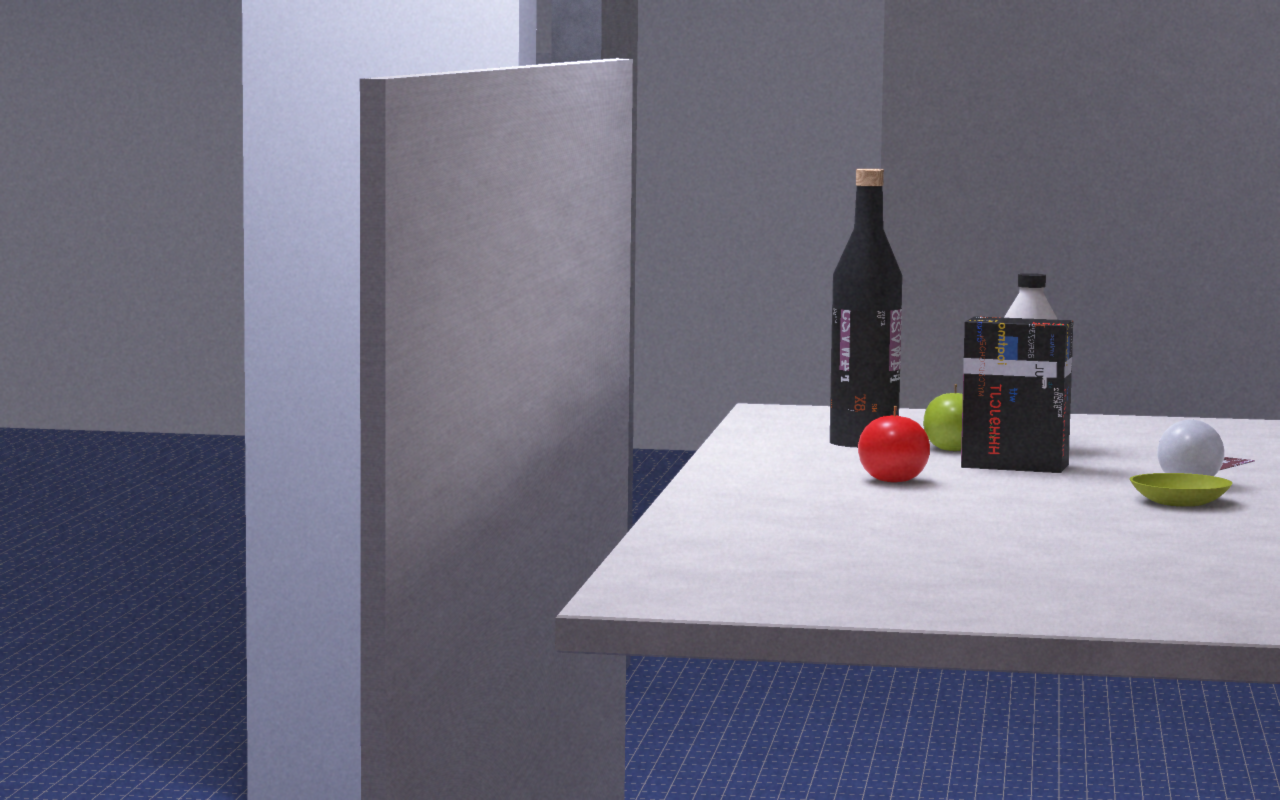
The point at (72, 694) is at a depth of 4.75m.
In this image, the depth of the ball at pixel (1191, 449) is roughly 2.83m.
Looking through the camera, the bottle at pixel (865, 321) is about 3.08m away.
Looking through the camera, the point at (442, 581) is about 2.43m away.
